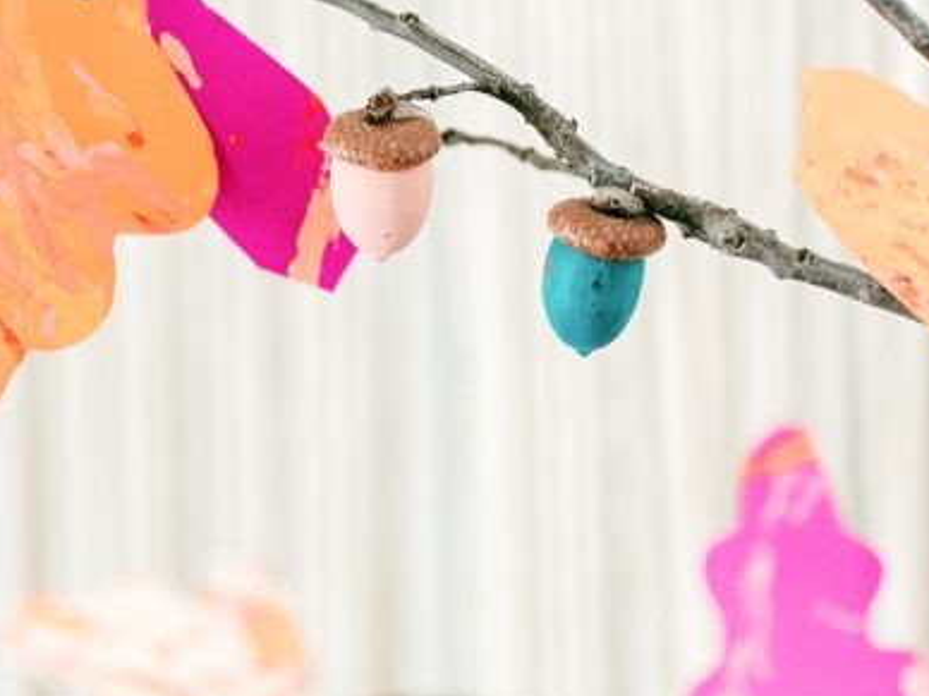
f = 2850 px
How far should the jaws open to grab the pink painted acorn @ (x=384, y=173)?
1.5 centimeters
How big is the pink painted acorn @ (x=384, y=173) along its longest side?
2.5 centimeters
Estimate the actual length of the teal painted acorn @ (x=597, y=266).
2.5 centimeters
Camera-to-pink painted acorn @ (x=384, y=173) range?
42.1 centimeters
